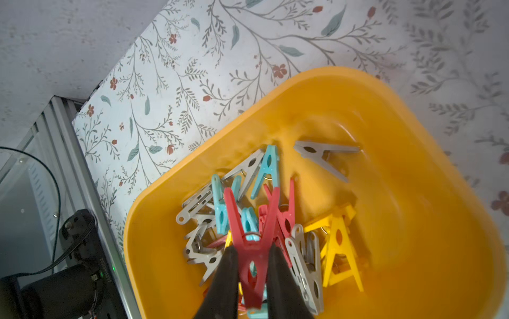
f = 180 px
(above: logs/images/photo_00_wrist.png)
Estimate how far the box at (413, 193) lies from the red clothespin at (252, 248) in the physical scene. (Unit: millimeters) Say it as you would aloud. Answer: One hundred thirty-nine millimetres
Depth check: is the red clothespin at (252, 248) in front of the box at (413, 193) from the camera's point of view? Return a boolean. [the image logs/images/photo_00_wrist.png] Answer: True
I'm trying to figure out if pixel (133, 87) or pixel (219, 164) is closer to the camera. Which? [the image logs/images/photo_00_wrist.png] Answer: Pixel (219, 164)
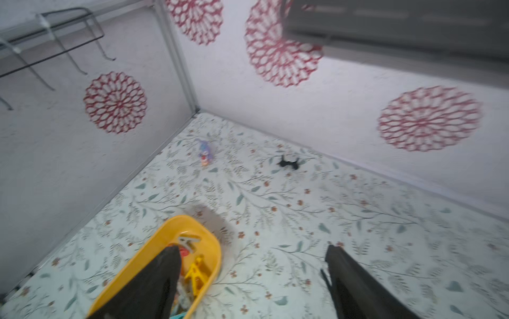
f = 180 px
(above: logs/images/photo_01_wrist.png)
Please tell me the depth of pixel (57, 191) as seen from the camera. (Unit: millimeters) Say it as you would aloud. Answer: Four hundred seventy-four millimetres
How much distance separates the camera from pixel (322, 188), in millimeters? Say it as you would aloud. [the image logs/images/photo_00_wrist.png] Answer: One hundred seventy-three millimetres
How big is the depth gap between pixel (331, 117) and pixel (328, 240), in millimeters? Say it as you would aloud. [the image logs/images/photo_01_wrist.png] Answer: Ninety-seven millimetres
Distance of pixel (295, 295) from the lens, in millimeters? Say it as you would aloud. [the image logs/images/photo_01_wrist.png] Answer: Three hundred seventy-three millimetres
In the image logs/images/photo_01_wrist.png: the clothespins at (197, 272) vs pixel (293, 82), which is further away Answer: Pixel (293, 82)
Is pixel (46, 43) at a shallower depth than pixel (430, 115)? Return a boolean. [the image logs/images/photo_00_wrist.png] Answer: False
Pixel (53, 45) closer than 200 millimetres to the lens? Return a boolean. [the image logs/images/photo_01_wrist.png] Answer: False
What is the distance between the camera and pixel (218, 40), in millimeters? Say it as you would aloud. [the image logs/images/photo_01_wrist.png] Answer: Five hundred thirty-three millimetres
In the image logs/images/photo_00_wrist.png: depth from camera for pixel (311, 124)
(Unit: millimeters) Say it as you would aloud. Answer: One hundred seventy-eight millimetres
